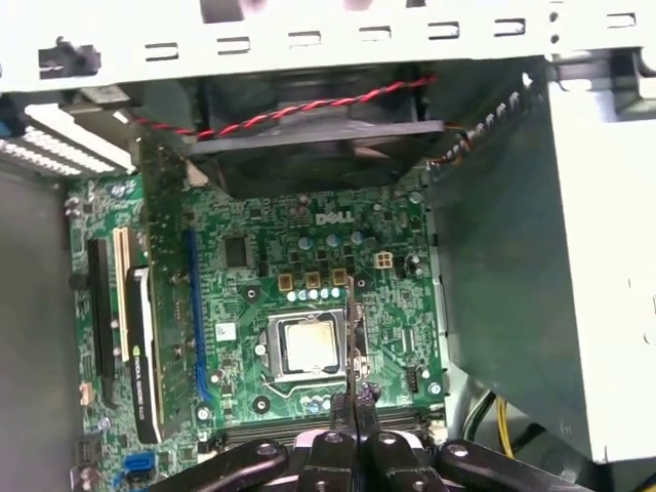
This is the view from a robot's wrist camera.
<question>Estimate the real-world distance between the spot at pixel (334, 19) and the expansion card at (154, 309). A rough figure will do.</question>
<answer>About 156mm.</answer>
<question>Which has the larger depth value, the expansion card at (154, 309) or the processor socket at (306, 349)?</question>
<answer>The processor socket.</answer>
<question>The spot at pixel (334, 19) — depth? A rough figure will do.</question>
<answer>About 125mm.</answer>
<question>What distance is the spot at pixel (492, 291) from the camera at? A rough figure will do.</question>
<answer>About 207mm.</answer>
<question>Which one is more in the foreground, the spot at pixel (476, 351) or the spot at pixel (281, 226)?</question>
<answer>The spot at pixel (476, 351).</answer>
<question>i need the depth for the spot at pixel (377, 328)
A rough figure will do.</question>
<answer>About 278mm.</answer>
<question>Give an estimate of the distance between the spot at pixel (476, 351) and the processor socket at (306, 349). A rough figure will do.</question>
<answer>About 106mm.</answer>
